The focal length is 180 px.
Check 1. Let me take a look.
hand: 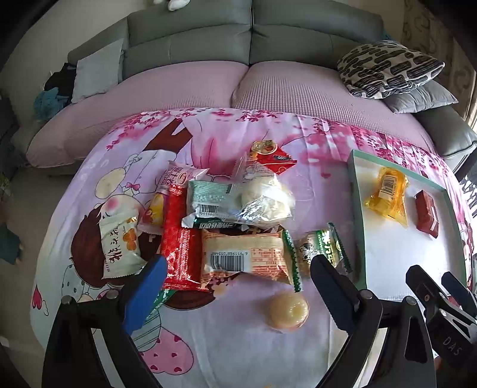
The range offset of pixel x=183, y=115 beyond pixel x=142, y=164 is 0.091 m.
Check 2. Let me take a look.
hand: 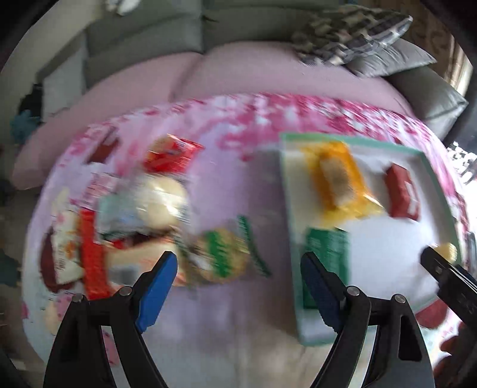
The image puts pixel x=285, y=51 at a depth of 0.451 m.
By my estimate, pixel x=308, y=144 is 0.245 m from the camera.
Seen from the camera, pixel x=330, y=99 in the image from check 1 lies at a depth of 0.397 m.
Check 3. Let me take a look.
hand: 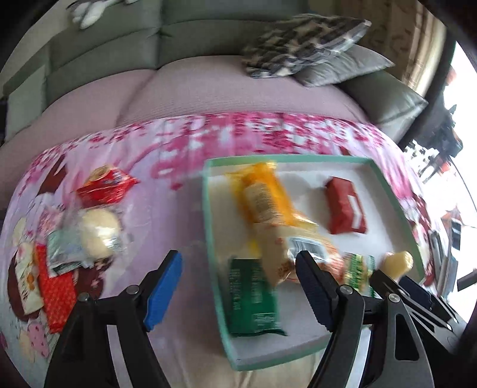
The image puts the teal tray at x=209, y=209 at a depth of 0.187 m.
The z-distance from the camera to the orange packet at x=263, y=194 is 0.176 m.
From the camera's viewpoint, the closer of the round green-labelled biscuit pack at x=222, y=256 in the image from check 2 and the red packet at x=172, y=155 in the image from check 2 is the round green-labelled biscuit pack.
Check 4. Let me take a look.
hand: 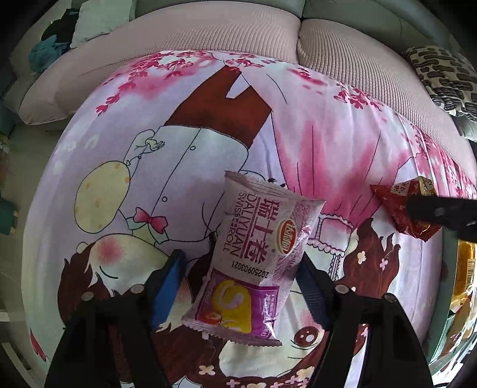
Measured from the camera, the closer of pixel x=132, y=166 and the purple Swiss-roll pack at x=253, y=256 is the purple Swiss-roll pack at x=253, y=256.
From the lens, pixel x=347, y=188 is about 0.135 m away.
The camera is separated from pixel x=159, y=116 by 0.144 m.
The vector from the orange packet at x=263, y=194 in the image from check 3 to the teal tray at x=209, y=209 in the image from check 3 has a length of 0.057 m.
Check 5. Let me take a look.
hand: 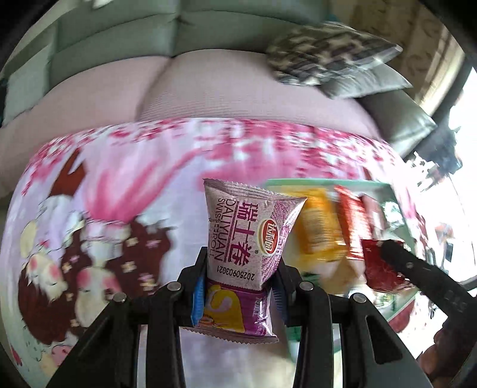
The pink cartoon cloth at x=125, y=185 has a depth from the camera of 0.225 m.
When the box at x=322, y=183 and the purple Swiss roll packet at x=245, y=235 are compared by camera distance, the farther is the box.
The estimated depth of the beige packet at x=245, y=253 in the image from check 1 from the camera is 0.168 m.
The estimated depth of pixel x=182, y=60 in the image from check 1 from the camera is 0.693 m.
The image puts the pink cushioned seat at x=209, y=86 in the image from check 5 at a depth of 0.370 m.
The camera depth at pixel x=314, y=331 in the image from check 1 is 0.149 m.
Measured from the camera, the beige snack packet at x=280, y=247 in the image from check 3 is 0.134 m away.
